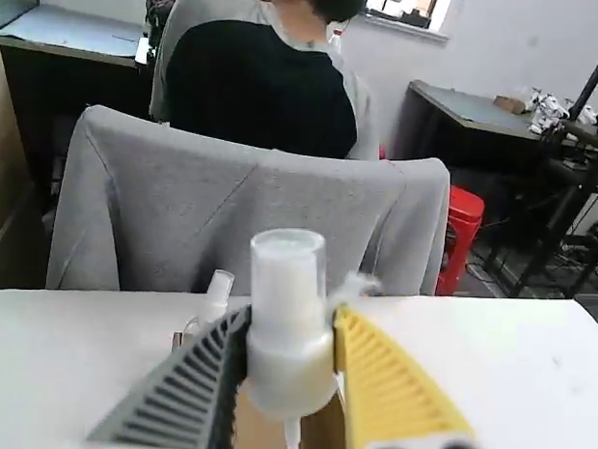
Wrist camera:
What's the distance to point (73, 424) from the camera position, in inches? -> 15.1 inches
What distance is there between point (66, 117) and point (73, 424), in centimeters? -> 146.9 centimeters
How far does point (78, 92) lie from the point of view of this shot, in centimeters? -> 154.2 centimeters
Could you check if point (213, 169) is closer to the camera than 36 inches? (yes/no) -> yes
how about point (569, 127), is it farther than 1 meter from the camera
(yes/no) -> yes
